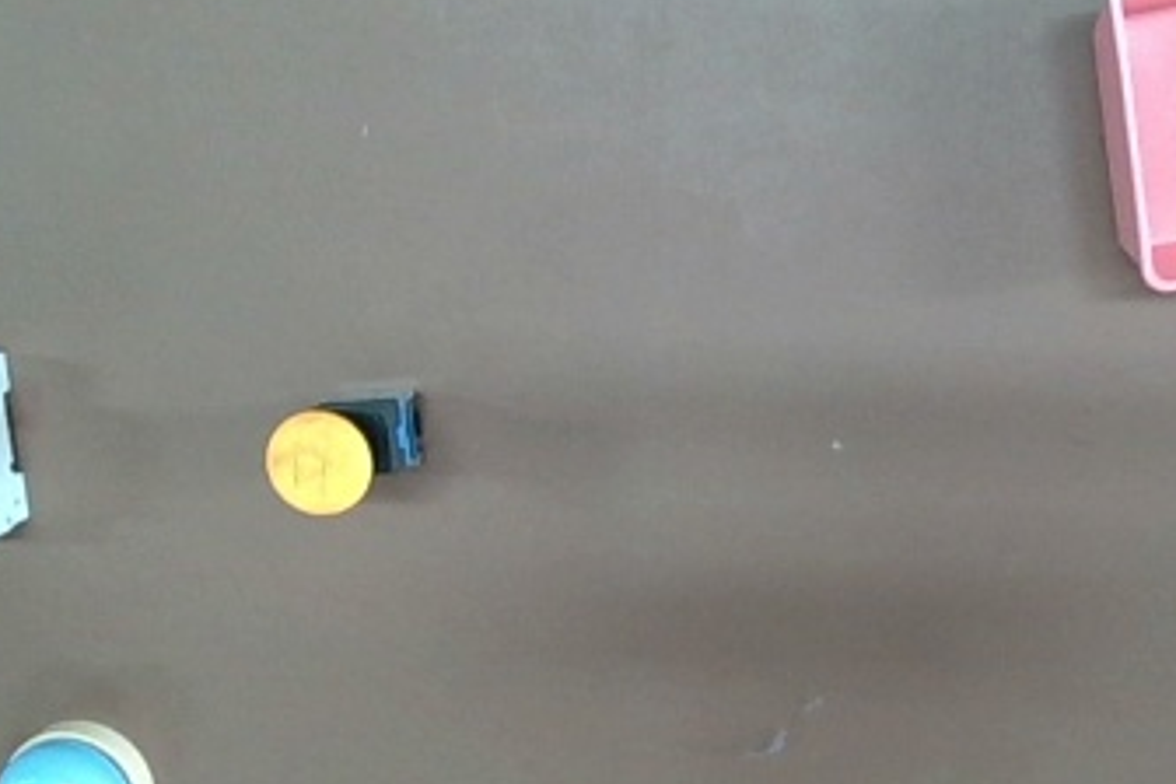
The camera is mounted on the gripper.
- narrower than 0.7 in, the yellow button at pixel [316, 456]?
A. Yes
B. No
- B.
